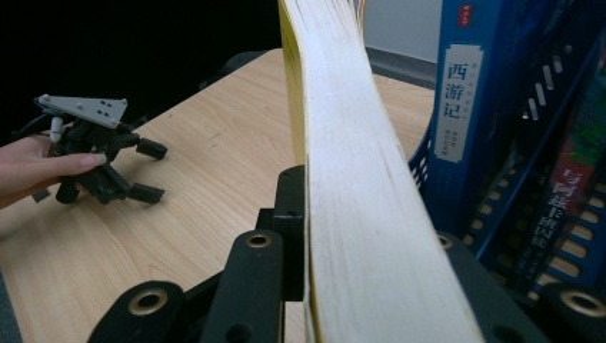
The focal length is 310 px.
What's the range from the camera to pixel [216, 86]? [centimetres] 62 cm.
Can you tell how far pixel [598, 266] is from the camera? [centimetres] 27 cm.
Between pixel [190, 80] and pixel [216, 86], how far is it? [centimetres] 114 cm.
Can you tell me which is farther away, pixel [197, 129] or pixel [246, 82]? Pixel [246, 82].
